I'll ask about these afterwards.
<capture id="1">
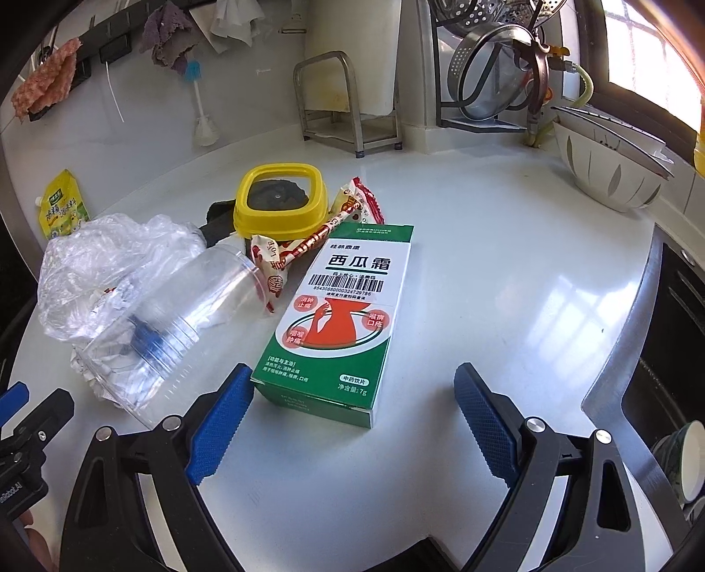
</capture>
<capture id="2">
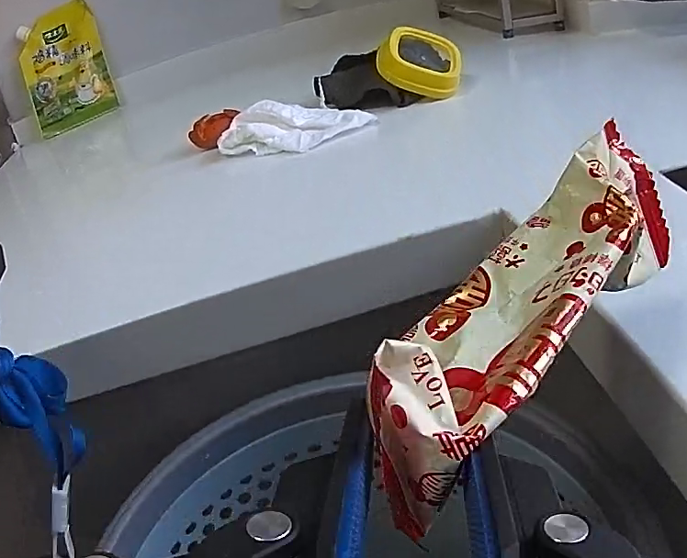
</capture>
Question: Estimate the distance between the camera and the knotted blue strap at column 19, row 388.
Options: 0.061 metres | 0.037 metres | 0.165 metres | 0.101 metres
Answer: 0.165 metres

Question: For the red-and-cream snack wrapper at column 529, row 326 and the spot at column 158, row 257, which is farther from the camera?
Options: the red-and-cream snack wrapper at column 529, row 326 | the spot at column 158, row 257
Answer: the spot at column 158, row 257

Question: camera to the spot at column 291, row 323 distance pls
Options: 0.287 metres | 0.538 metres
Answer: 0.287 metres

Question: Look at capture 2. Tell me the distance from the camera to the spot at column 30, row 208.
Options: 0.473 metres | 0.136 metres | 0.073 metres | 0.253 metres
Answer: 0.473 metres

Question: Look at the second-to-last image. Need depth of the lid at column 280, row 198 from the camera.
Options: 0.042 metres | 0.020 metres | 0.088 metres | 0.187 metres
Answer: 0.187 metres

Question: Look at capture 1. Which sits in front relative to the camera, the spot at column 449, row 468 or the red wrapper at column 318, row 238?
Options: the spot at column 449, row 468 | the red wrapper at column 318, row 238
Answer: the spot at column 449, row 468

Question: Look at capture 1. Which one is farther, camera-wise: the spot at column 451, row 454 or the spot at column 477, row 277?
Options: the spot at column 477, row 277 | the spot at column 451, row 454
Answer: the spot at column 477, row 277

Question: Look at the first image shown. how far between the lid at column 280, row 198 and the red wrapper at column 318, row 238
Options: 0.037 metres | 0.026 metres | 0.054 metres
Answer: 0.054 metres

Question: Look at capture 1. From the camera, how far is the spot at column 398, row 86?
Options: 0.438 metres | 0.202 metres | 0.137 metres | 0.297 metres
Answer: 0.297 metres

